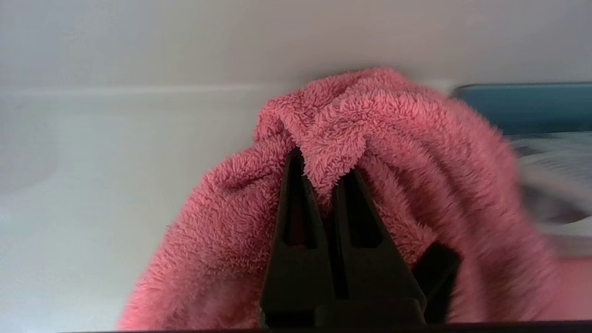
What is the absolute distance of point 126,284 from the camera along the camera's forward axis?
0.218 metres

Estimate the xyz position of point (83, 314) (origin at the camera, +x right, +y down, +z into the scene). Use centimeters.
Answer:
(-15.9, 10.9, 21.9)

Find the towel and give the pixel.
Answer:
(352, 120)

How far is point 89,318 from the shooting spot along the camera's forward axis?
220mm

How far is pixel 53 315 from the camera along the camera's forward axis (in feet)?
0.720

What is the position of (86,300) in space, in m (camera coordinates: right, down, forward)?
(-0.156, 0.098, 0.218)

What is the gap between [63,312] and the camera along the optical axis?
0.219 metres

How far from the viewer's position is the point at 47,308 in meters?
0.219

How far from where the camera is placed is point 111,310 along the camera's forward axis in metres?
0.219

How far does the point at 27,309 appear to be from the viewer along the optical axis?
0.720ft

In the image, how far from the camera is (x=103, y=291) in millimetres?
218
